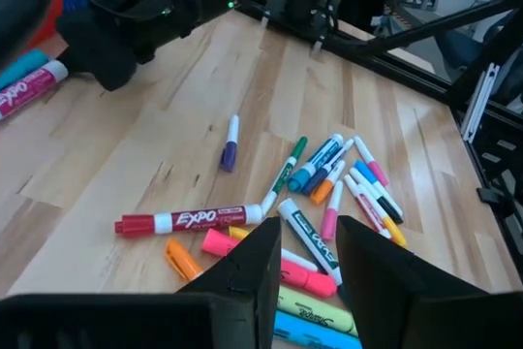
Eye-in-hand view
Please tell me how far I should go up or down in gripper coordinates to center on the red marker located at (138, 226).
down: 6.4 cm
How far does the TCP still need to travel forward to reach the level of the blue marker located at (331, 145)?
28.8 cm
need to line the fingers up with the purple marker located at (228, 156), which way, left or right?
left
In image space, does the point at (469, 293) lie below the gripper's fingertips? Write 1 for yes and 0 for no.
1
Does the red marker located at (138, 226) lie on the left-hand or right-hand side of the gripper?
left
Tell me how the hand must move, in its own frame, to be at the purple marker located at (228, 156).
left: 6.8 cm, then down: 3.7 cm, then forward: 22.0 cm
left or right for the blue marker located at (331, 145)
right
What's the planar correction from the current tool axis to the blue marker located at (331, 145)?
right: 5.0 cm, then down: 4.2 cm
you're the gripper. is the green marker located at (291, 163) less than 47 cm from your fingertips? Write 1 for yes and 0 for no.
1
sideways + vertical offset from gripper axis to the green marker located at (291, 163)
left: 0.2 cm, then down: 5.2 cm
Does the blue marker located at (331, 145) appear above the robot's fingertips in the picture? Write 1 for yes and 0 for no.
1
